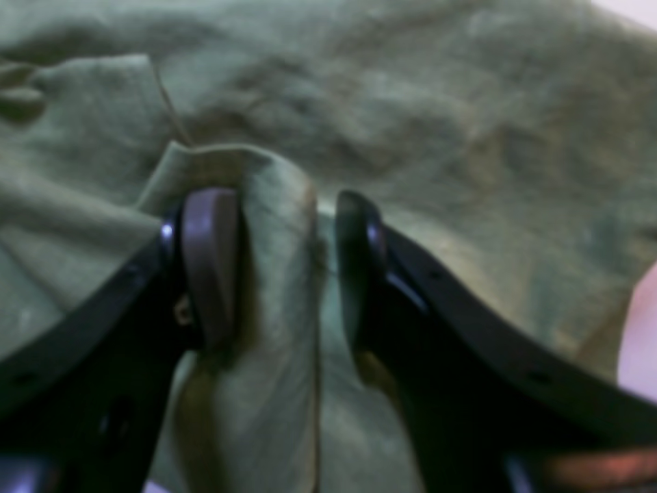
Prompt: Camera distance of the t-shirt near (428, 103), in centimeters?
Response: 11.2 cm

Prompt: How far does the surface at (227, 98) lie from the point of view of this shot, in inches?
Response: 4.4 in

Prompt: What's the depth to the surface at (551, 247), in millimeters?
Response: 114 mm

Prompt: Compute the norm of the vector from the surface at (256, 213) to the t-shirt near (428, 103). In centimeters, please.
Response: 5.8 cm

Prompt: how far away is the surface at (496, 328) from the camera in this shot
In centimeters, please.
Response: 6.8 cm

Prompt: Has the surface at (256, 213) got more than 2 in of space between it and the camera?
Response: Yes

